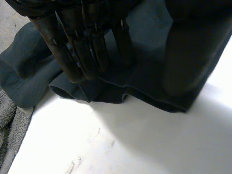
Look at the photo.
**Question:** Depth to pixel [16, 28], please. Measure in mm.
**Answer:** Close to 502 mm.

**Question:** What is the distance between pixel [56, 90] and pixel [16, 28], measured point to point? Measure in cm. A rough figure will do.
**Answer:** 47 cm or so.

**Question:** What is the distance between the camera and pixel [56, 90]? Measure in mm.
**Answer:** Depth: 187 mm.

